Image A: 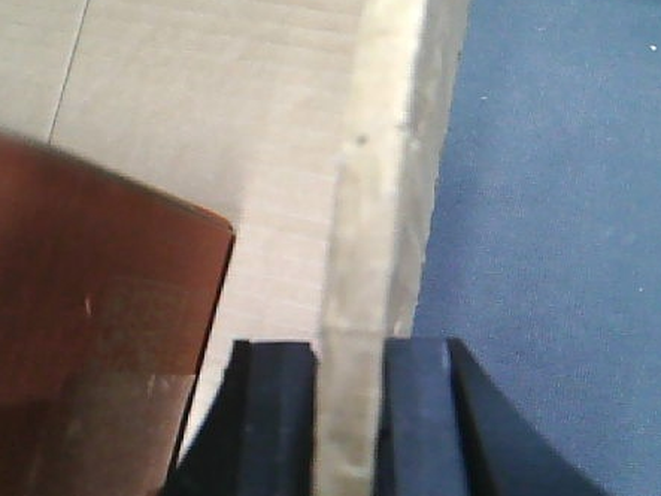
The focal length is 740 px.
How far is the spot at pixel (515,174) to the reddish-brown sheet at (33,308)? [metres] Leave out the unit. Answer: 0.506
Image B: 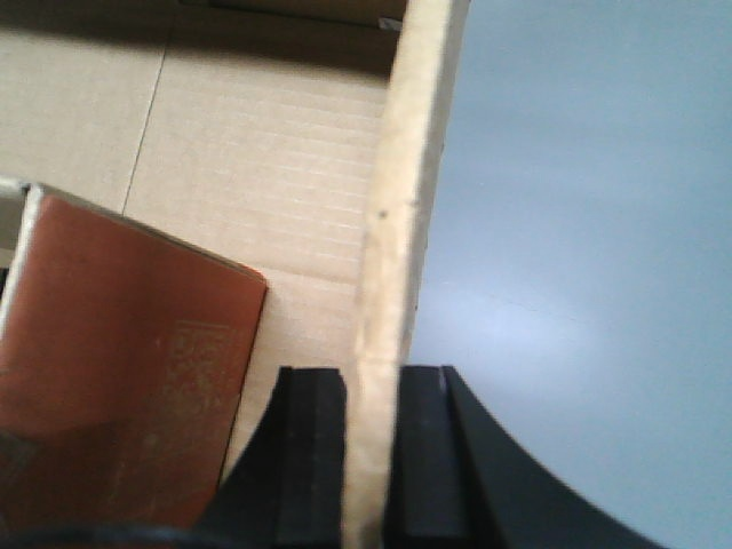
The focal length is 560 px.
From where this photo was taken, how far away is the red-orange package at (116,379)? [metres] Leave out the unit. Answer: 0.159
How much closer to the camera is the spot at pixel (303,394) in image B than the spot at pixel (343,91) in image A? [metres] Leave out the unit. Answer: 0.178
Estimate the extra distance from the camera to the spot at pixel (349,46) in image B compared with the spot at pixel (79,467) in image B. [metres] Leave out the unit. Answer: 0.139
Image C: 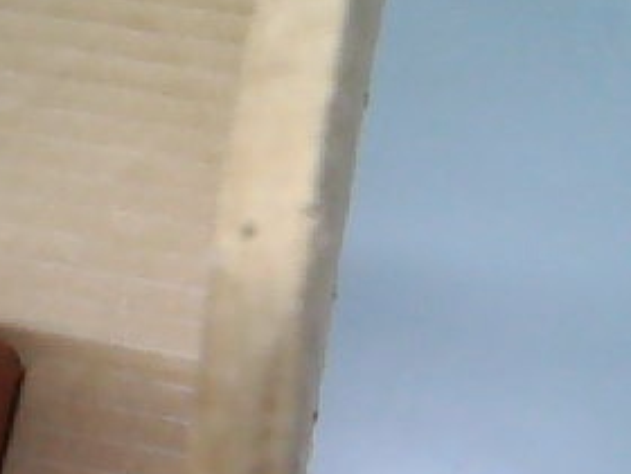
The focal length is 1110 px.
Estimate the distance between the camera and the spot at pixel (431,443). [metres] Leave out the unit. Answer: 1.070
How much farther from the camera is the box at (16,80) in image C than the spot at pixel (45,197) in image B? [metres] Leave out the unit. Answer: 0.165
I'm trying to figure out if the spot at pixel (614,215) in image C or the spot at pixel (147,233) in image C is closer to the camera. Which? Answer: spot at pixel (147,233) in image C
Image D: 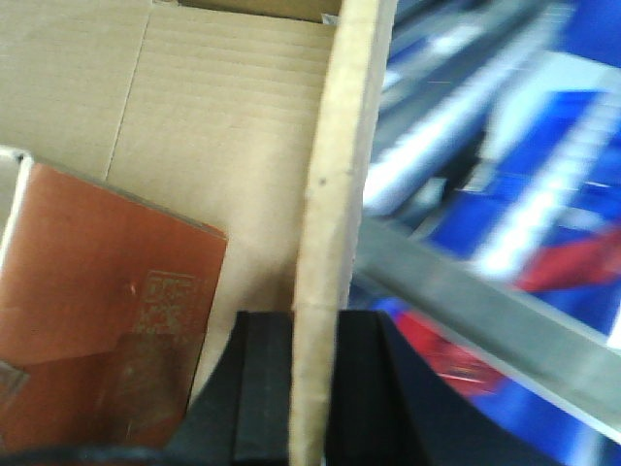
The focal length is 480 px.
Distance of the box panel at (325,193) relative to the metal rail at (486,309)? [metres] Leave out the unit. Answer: 0.331
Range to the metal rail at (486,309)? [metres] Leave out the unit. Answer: 0.373
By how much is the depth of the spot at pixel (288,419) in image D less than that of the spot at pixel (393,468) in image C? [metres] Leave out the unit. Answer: 0.997
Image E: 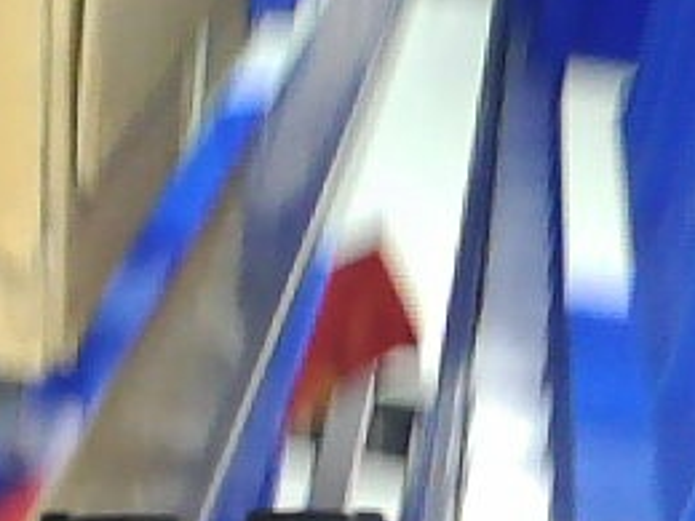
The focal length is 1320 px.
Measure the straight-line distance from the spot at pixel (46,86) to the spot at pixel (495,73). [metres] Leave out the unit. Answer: 0.367
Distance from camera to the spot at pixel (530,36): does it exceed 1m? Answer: No
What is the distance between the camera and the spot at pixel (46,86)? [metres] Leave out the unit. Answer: 0.312
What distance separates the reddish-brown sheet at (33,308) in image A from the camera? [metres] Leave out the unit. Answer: 0.164
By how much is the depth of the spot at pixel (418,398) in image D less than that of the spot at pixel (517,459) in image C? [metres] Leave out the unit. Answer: 1.042
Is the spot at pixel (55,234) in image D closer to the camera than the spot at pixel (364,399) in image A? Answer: No
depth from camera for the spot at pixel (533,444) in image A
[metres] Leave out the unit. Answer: 0.086
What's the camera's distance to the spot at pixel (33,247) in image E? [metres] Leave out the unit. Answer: 0.334
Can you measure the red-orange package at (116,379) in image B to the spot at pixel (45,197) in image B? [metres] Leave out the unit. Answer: 0.055
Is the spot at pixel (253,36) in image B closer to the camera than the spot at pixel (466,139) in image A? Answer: Yes
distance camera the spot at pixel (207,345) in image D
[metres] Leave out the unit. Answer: 0.244
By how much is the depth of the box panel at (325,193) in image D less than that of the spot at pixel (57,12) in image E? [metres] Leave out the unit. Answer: 0.225
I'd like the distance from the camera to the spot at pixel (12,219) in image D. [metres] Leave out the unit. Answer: 0.106
